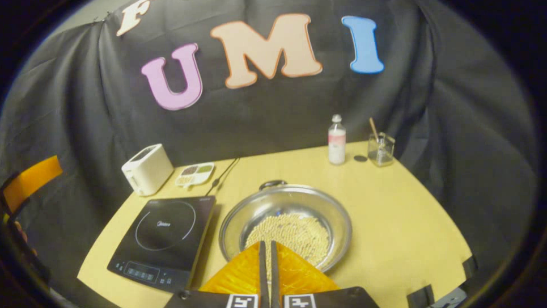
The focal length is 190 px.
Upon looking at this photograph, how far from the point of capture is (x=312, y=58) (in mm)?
581

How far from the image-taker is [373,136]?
0.612 m

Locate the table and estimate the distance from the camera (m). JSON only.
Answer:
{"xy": [402, 227], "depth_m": 0.305}

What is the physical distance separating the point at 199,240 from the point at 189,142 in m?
0.540

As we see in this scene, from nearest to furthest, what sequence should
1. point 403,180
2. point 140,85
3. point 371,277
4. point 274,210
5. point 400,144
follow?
1. point 371,277
2. point 274,210
3. point 403,180
4. point 140,85
5. point 400,144

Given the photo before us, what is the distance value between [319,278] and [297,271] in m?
0.015

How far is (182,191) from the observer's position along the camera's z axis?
620 millimetres

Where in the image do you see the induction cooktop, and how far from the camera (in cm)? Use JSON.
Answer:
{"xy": [164, 238], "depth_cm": 33.3}

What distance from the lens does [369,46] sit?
0.537 metres

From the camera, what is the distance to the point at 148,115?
0.664m

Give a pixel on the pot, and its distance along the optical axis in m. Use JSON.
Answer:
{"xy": [286, 227], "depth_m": 0.367}

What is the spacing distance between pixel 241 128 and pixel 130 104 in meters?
0.567

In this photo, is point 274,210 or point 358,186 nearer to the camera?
point 274,210

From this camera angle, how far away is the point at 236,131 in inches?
28.58

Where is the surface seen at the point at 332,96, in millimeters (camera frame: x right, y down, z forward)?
(231, -258, 659)

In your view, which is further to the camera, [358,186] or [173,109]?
[173,109]

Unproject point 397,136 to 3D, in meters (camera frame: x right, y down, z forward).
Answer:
(0.589, -0.106, 0.722)

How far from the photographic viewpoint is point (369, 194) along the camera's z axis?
17.34 inches

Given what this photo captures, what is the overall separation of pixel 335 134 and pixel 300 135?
0.627 ft

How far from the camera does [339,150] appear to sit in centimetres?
59.4
